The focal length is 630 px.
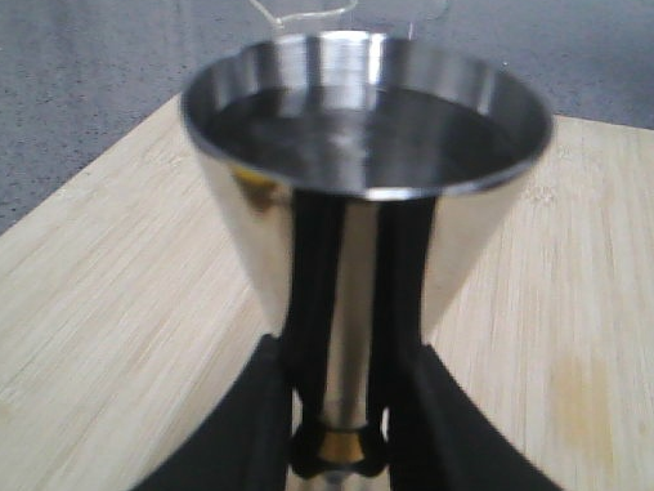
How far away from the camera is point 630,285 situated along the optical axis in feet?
0.76

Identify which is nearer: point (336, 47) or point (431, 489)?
point (431, 489)

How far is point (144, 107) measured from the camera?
14.36 inches

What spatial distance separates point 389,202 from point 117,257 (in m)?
0.19

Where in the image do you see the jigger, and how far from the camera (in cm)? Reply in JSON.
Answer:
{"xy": [364, 177], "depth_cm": 10.0}

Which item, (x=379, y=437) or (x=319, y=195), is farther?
(x=379, y=437)

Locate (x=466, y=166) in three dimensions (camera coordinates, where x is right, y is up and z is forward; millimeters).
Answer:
(21, 12, 94)

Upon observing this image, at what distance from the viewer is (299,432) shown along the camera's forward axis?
0.298 ft

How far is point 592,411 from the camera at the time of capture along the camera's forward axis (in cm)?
18.8

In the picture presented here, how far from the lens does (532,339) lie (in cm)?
20.9

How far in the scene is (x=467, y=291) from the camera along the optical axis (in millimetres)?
225

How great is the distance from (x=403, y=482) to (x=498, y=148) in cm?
4.9

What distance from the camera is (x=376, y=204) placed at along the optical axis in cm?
6.3

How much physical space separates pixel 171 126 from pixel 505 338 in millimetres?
190

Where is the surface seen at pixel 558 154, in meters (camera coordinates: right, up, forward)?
(0.113, 0.044, 0.305)

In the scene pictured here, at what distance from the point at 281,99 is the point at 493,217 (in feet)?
0.14

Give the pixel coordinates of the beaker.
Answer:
(304, 3)

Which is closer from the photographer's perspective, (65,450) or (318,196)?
(318,196)

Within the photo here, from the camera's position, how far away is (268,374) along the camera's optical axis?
9.8 cm
